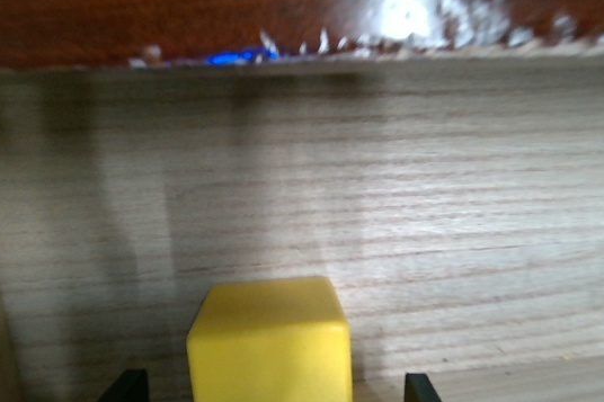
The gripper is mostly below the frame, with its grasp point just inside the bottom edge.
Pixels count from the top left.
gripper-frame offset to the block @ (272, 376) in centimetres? 0 cm left, 2 cm up, 3 cm back.
